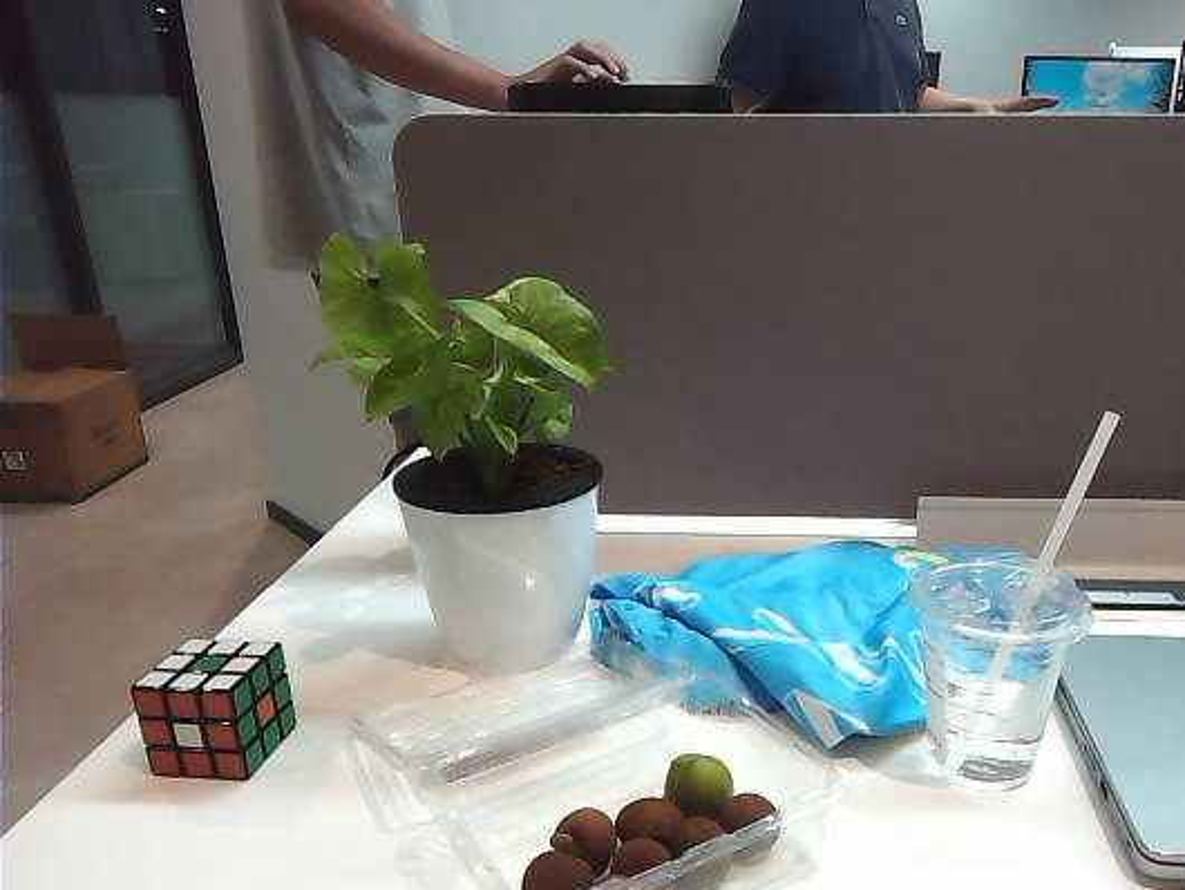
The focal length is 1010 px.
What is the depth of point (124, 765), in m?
0.58
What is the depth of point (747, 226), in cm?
79.9
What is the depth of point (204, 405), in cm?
374.7
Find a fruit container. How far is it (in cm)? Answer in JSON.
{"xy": [484, 770], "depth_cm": 57.9}
